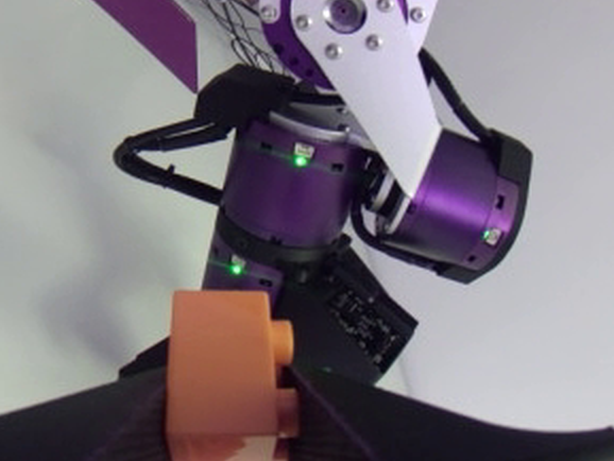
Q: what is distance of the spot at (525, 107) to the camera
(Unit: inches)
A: approximately 35.1 in
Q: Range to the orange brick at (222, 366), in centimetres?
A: approximately 10.6 cm
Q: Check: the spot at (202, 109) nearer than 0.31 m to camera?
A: yes
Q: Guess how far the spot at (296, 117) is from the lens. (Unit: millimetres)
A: approximately 176 mm
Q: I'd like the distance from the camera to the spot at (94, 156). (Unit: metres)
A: approximately 0.340 m
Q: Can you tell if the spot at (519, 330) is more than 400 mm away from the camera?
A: yes
